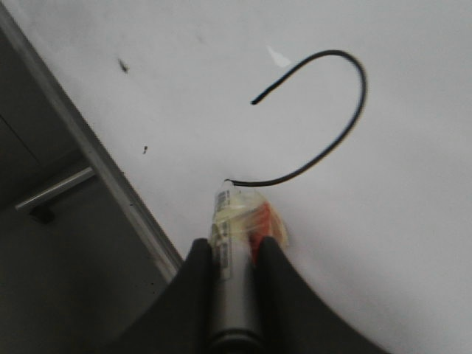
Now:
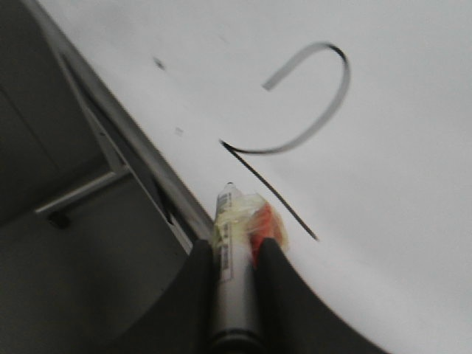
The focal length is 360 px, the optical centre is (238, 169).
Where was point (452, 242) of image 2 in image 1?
out of view
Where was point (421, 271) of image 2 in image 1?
out of view
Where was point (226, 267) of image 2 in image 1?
moved
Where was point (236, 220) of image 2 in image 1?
moved
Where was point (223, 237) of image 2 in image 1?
moved
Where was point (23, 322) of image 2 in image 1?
[8, 323]
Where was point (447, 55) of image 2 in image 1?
out of view
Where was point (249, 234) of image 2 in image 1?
moved
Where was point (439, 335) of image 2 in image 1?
out of view
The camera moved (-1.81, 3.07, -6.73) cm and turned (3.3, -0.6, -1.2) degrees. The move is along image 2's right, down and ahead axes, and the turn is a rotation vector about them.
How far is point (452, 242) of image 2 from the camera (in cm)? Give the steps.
Same point in image 1: out of view, so can't triangulate
Depth ≈ 19.2 cm
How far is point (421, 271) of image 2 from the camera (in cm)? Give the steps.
Same point in image 1: out of view, so can't triangulate
Depth ≈ 20.0 cm
